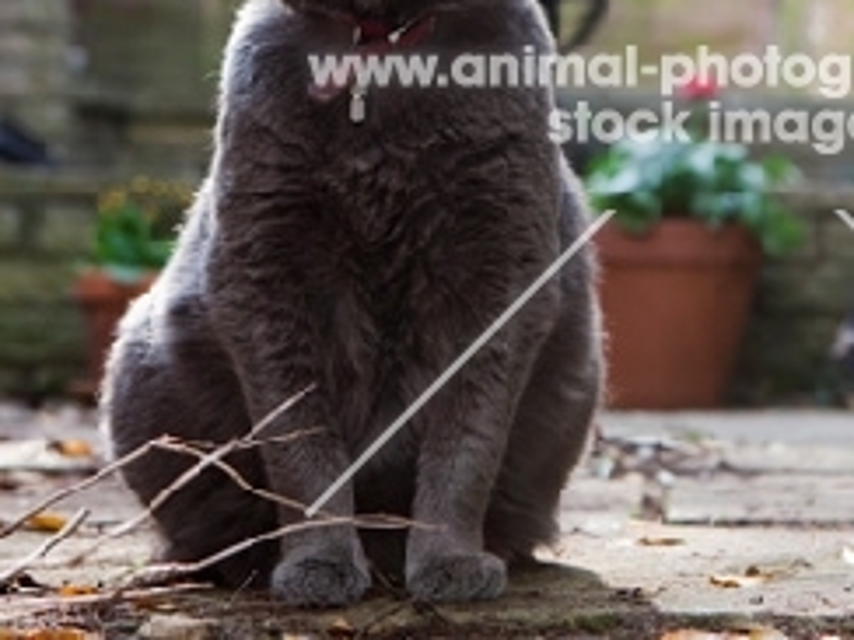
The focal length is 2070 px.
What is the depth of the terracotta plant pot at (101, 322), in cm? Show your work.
Edges: (145, 270), (83, 395)
Actual size ≈ 26.4 cm
Apparent size = √((145 - 83)² + (395 - 270)²) = 140 px
Distance = focal length × actual size / apparent size = 2070 × 26.4 / 140 = 390.3 cm
